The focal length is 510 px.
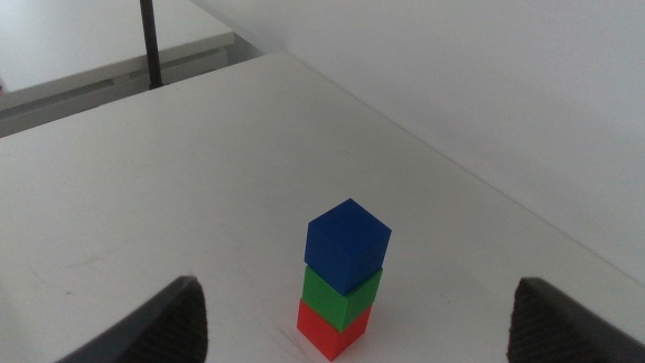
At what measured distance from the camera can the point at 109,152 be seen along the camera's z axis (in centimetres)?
68.2

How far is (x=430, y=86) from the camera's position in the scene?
720mm

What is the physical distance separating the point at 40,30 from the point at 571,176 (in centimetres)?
85.0

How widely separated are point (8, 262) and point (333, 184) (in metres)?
0.381

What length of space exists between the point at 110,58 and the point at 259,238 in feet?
1.404

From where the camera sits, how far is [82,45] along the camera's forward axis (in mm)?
840

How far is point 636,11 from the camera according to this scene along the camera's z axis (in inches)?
19.76

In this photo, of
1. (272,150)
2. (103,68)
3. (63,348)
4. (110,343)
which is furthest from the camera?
(103,68)

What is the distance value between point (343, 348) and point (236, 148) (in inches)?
13.07

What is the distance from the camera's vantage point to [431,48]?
69.3 centimetres

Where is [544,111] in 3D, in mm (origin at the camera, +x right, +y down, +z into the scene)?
(270, -85, 610)

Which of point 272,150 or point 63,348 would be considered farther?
point 272,150

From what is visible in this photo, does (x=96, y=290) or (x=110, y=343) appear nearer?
(x=110, y=343)

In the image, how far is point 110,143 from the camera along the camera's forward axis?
695 mm

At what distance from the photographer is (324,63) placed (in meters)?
0.867

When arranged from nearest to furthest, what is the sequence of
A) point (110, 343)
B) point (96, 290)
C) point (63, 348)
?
1. point (110, 343)
2. point (63, 348)
3. point (96, 290)

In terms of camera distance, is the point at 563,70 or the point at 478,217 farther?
the point at 478,217

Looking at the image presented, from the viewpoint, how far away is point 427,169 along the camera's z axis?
2.385 ft

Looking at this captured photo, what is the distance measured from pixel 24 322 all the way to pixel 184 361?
48.3 cm

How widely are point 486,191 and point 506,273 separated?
0.465 feet

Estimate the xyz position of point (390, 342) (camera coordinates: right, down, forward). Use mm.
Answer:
(70, 165, 521)

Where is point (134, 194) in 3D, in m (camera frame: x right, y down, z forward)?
(-0.230, 0.016, 0.631)

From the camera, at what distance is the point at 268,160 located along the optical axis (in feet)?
2.313
